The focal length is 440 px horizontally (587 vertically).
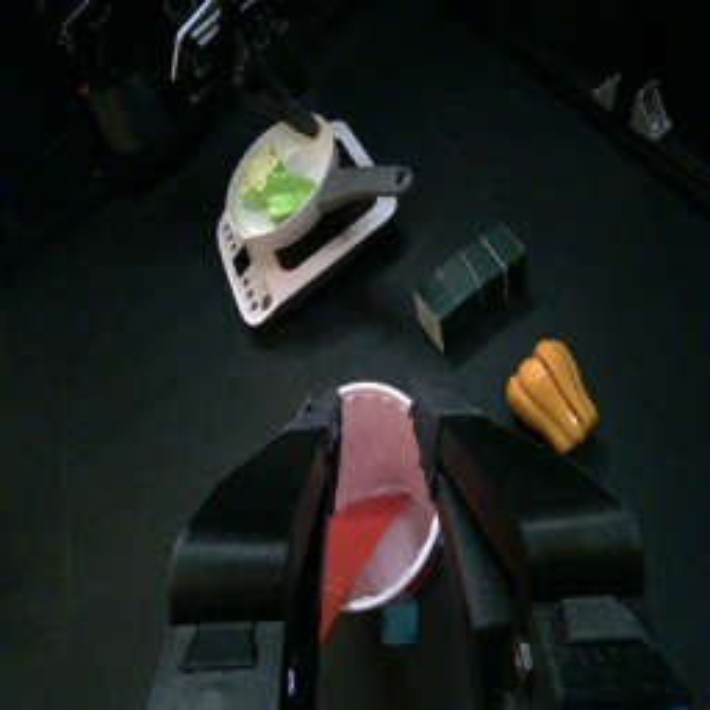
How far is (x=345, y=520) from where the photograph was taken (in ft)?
1.043

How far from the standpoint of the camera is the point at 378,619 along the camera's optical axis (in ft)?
1.012

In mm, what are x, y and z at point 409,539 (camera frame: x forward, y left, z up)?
(315, -38, -101)

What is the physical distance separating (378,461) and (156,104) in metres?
0.476

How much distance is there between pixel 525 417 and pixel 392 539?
117mm

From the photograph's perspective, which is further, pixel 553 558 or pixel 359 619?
pixel 359 619

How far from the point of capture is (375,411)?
27.5 cm

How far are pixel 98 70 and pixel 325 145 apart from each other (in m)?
0.336

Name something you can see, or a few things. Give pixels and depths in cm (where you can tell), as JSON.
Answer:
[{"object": "dark green block", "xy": [470, 281]}, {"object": "cup", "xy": [381, 450], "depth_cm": 30.1}]

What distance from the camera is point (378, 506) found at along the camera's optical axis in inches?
12.79

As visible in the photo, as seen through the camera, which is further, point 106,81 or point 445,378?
point 106,81

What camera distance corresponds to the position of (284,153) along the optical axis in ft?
1.423

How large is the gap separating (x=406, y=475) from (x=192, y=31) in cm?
32.1

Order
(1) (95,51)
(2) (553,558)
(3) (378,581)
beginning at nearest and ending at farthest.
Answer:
(2) (553,558), (3) (378,581), (1) (95,51)

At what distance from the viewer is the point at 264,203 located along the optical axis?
420 mm

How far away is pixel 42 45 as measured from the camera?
2.039ft

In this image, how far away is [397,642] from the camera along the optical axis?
0.297 metres

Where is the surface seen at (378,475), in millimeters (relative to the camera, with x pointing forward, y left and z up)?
(321, -16, -68)
